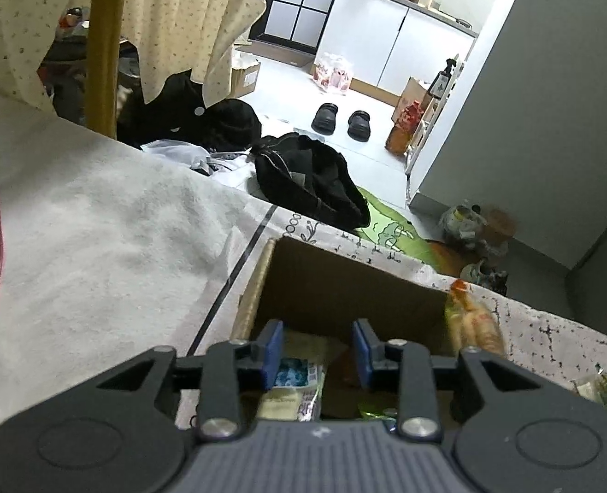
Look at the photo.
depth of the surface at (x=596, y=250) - 116.3 cm.
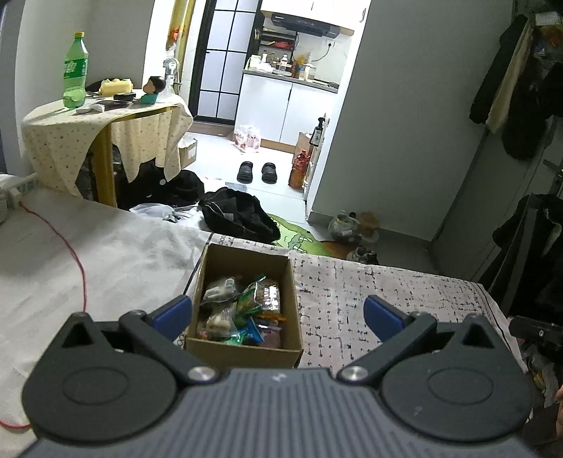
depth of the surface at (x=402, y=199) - 150.4 cm.
